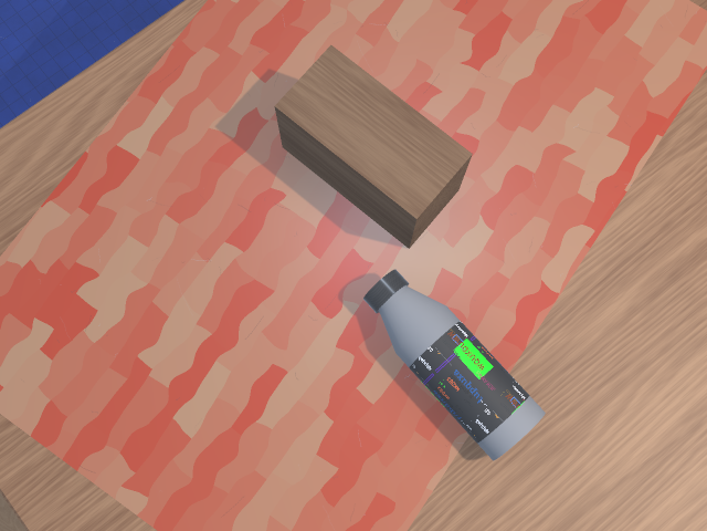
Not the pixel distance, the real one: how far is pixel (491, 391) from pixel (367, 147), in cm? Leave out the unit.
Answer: 17.4
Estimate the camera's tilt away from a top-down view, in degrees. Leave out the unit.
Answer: 14
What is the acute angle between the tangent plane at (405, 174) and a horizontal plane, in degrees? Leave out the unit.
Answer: 0
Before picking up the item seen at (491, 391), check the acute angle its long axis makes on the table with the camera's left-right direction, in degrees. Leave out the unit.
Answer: 48
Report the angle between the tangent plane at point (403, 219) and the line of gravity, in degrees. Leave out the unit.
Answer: 0
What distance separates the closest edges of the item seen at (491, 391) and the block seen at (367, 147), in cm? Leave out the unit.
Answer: 2.3
